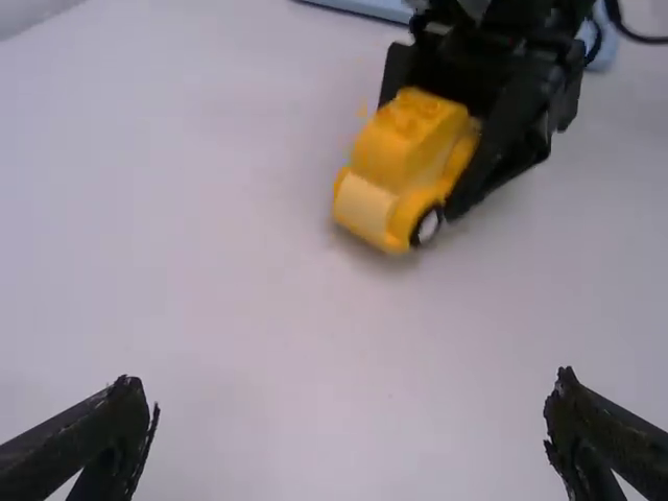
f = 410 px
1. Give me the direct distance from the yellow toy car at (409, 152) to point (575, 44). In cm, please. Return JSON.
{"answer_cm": 10.0}
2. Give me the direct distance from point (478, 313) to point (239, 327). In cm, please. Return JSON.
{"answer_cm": 12.6}
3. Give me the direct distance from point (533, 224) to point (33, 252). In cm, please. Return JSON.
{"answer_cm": 29.8}
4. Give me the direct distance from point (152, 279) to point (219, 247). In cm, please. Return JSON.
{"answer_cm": 3.9}
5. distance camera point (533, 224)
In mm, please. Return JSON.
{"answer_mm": 267}
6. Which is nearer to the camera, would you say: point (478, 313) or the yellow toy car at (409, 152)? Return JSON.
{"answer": "yellow toy car at (409, 152)"}
